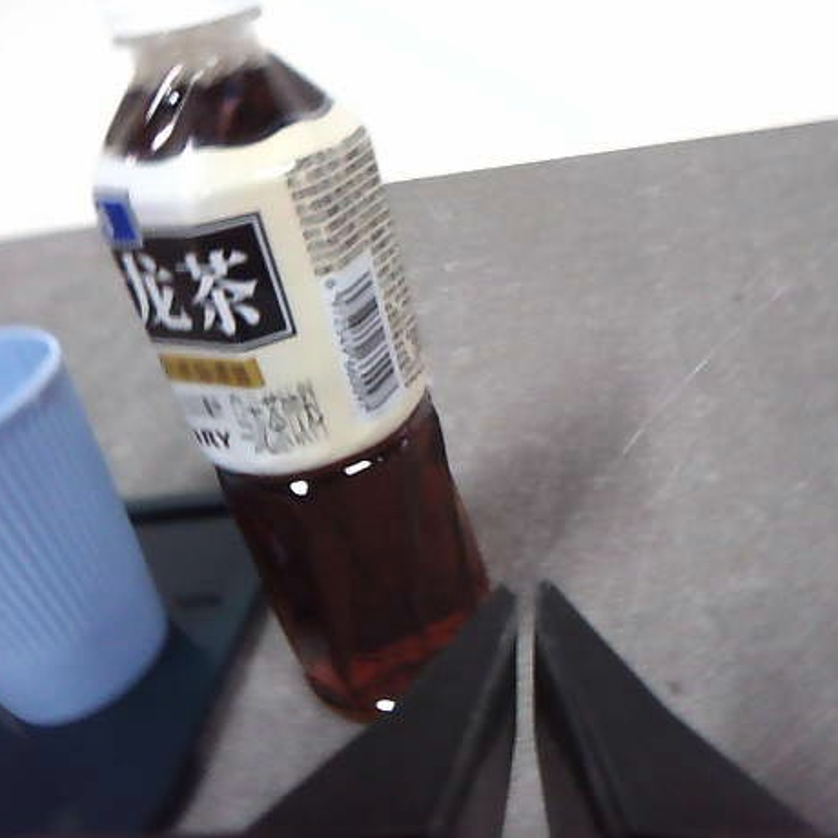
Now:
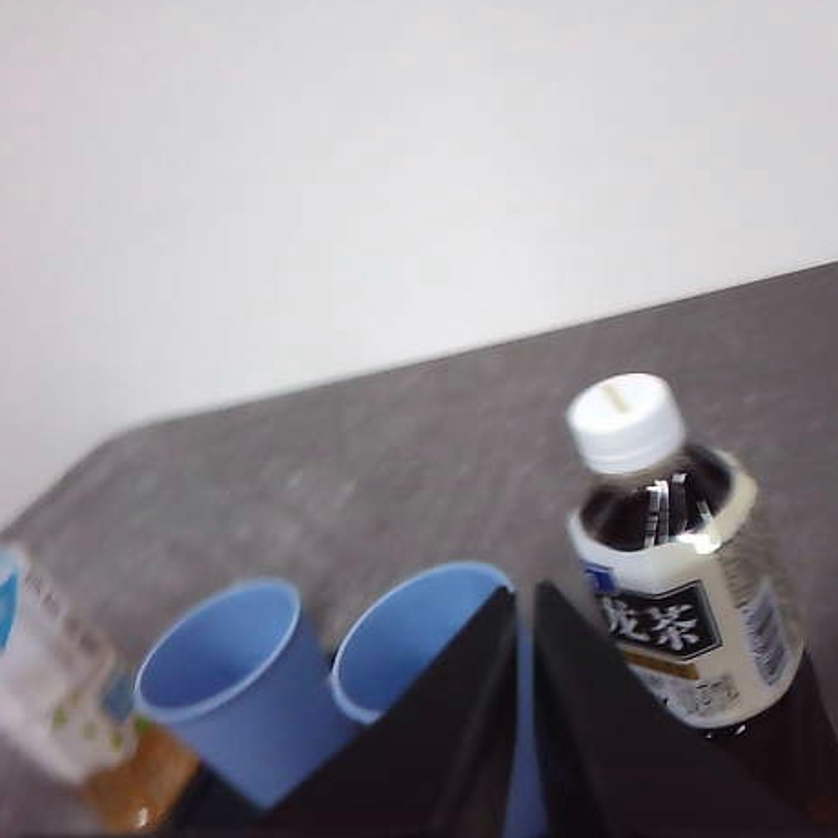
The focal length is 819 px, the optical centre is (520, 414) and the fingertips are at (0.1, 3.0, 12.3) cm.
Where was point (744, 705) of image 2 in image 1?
[332, 437]
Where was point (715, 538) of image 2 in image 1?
[285, 155]
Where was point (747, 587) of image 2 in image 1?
[333, 245]
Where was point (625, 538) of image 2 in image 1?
[153, 144]
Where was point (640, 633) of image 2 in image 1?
[179, 314]
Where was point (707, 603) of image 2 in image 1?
[270, 256]
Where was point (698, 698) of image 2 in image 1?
[265, 421]
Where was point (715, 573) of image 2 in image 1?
[283, 206]
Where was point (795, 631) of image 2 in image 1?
[412, 356]
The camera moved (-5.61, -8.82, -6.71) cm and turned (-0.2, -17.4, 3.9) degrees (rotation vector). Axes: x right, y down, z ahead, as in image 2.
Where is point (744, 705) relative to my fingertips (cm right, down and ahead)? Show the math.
Match in image 1: (332, 437)
Lens distortion: small
Corrected for the turn = (332, 437) rotated by (0.2, 17.4, -3.9) degrees = (586, 438)
Parallax in y = 438 - 705 = -267 px
Pixels from centre = 438 - 414 = 24 px
Depth = (focal length * move down - pixels from centre * move ahead) / parallax = (819 * (-8.82) - 24 * (-6.71)) / (-267) = (-7223.58 - (-161.04)) / (-267) = -7062.54 / (-267) = 26.5 cm
Right of the camera = (x - centre x) * depth / focal length = (744 - 520) * 26.5 / 819 = 7.2 cm
Down from the camera = (y - centre y) * depth / focal length = (705 - 414) * 26.5 / 819 = 9.4 cm
From the fingertips = (right, down, depth) - fingertips = (7.2, 9.4, 26.5) - (0.1, 3.0, 12.3) = (7.1, 6.4, 14.2) cm
Between the fingers? no
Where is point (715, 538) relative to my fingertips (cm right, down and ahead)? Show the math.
Match in image 1: (285, 155)
Lens distortion: small
Corrected for the turn = (285, 155) rotated by (0.2, 17.4, -3.9) degrees = (523, 170)
Parallax in y = 170 - 538 = -368 px
Pixels from centre = 170 - 414 = -244 px
Depth = (focal length * move down - pixels from centre * move ahead) / parallax = (819 * (-8.82) - (-244) * (-6.71)) / (-368) = (-7223.58 - 1637.24) / (-368) = -8860.82 / (-368) = 24.1 cm
Right of the camera = (x - centre x) * depth / focal length = (715 - 520) * 24.1 / 819 = 5.7 cm
Down from the camera = (y - centre y) * depth / focal length = (538 - 414) * 24.1 / 819 = 3.6 cm
From the fingertips = (right, down, depth) - fingertips = (5.7, 3.6, 24.1) - (0.1, 3.0, 12.3) = (5.6, 0.6, 11.8) cm
Between the fingers? no
